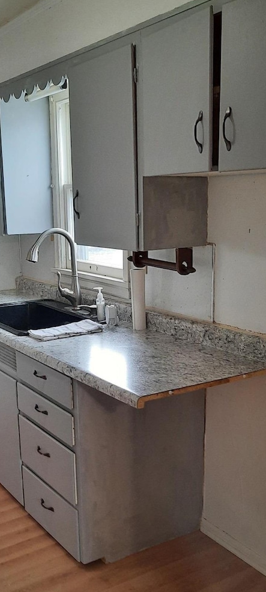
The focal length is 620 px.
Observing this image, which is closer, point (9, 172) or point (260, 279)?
point (260, 279)

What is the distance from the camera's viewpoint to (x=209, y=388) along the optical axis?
2666mm

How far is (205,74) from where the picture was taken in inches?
81.2

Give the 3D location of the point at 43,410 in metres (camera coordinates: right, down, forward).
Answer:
(-0.38, 0.49, 2.63)

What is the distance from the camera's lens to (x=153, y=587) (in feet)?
7.77

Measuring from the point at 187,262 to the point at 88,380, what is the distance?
69cm

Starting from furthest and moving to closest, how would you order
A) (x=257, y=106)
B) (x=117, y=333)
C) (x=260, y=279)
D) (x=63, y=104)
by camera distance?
(x=63, y=104) → (x=117, y=333) → (x=260, y=279) → (x=257, y=106)

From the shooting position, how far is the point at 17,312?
12.3 feet

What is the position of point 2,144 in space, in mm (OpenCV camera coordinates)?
(-747, -864, 3620)

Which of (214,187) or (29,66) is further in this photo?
(29,66)

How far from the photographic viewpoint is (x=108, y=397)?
2.44 m

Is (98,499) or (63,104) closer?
(98,499)

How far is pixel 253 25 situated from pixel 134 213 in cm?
84

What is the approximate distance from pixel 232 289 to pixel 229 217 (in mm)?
276

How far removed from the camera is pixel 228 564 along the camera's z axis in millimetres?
2520

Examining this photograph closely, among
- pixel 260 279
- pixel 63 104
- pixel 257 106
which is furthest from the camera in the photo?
pixel 63 104

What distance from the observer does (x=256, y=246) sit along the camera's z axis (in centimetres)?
232

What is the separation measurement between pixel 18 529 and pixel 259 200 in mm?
1825

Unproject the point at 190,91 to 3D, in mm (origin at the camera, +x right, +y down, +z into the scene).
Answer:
(189, -680, 2131)

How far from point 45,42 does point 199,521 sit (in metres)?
2.42

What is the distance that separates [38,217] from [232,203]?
1676 mm

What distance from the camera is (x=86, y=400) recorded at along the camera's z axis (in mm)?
2381

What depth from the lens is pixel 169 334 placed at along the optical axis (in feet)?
9.11
